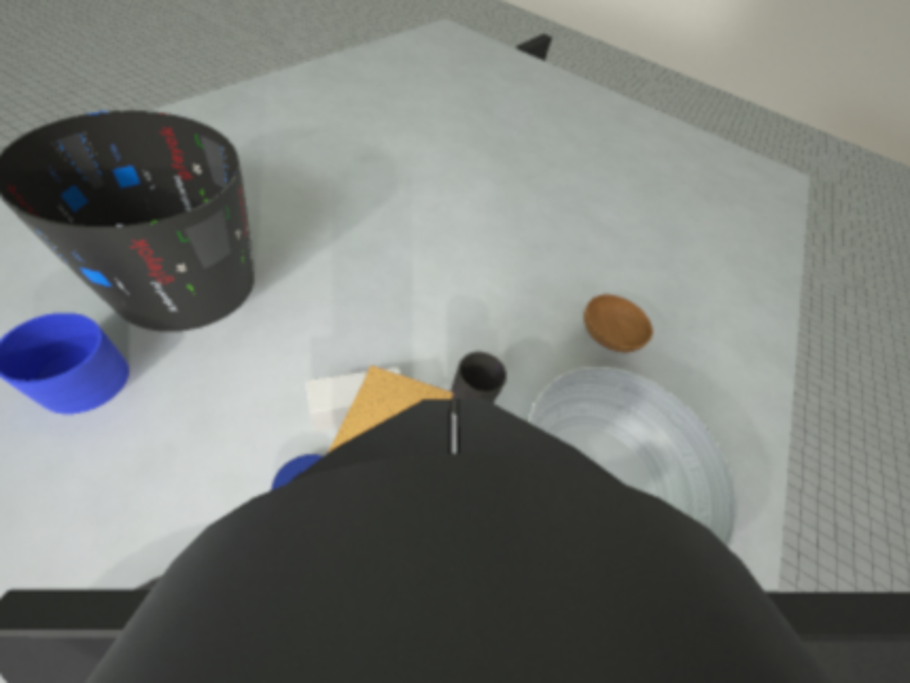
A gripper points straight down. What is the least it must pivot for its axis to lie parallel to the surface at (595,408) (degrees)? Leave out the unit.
44
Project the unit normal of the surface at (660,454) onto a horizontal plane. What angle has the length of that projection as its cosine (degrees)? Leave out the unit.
45
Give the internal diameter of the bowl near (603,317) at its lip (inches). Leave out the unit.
3.6
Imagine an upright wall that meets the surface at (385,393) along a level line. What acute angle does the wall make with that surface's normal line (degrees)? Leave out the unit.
0
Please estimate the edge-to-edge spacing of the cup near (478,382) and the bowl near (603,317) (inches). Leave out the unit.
6.9
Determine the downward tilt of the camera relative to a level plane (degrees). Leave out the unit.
51
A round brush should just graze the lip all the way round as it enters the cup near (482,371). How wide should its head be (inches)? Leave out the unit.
1.9
